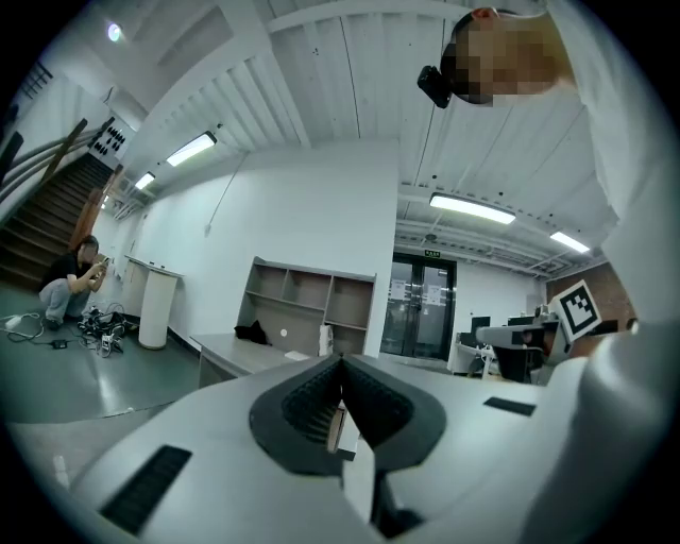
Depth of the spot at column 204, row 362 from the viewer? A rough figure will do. Somewhere near 69 centimetres.
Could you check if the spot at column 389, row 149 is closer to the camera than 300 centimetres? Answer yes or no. yes
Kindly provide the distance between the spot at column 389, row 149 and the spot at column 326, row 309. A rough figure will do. approx 161 centimetres
